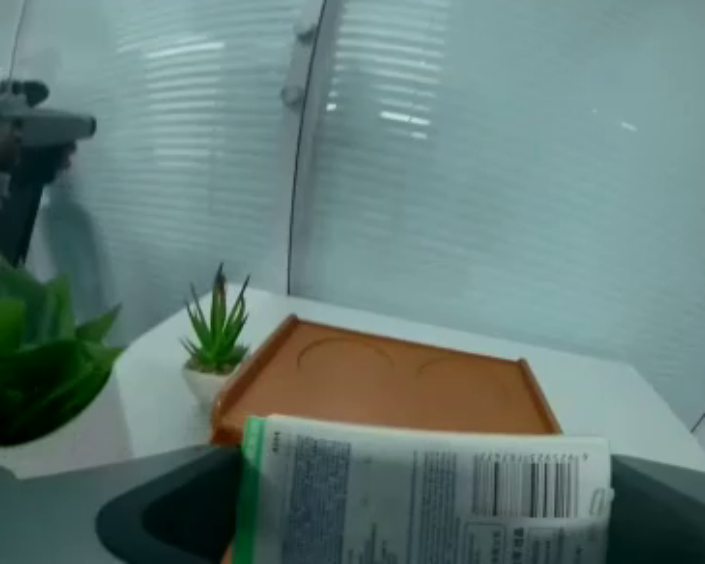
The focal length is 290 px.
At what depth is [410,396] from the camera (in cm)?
21.8

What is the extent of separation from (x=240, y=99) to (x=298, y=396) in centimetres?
48.0

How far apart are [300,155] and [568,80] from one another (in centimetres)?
41.7

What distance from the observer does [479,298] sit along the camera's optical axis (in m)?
0.451

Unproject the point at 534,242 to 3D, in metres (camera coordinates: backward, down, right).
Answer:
(-0.399, -0.068, 0.279)

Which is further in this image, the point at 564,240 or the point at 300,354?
the point at 564,240

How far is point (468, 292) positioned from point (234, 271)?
0.425 metres

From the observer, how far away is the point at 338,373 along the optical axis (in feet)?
0.769

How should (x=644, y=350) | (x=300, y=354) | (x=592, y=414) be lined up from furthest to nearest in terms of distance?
(x=644, y=350) > (x=592, y=414) > (x=300, y=354)

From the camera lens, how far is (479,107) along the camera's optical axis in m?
0.355

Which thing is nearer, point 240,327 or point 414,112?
point 240,327

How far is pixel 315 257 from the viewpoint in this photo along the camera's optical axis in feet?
1.655

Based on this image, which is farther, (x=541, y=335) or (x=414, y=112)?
(x=541, y=335)

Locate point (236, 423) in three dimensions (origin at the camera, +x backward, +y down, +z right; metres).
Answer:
(-0.170, 0.087, -0.076)

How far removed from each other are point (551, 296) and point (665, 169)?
0.297 metres

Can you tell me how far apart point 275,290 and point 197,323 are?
0.910 ft

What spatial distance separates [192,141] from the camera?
0.493 metres

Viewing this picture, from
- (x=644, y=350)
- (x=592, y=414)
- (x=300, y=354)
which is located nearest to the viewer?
(x=300, y=354)

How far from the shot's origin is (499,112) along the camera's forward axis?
35.1 cm

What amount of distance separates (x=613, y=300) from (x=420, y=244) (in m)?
0.364

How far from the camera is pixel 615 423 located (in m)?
0.310

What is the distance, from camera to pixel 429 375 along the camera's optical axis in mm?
243

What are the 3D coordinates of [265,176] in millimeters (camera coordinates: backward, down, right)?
(-480, -174, -146)
